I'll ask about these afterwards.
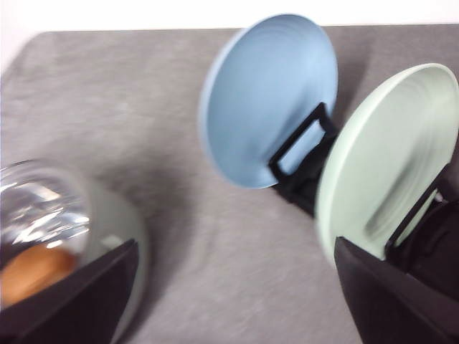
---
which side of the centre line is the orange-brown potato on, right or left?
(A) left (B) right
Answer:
A
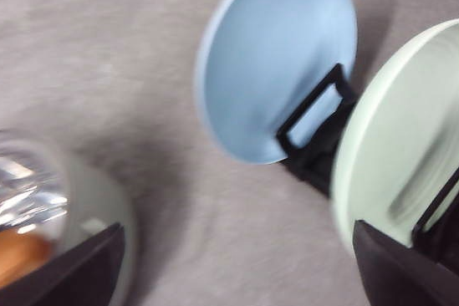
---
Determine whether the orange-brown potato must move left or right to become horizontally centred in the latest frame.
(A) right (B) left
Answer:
A
